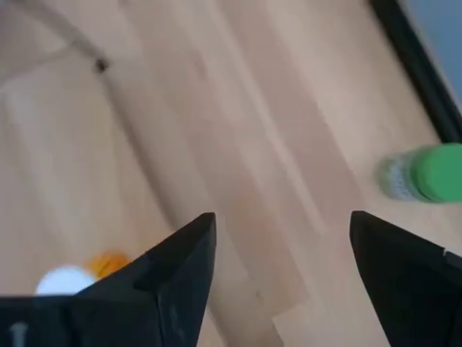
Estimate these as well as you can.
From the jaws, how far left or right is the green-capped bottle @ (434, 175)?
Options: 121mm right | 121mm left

121mm right

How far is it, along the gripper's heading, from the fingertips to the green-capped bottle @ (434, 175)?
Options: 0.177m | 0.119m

0.119m

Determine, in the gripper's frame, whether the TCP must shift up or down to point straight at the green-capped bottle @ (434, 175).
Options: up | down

down

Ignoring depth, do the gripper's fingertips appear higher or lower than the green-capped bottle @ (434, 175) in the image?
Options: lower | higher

lower

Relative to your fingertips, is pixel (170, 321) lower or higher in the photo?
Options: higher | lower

lower

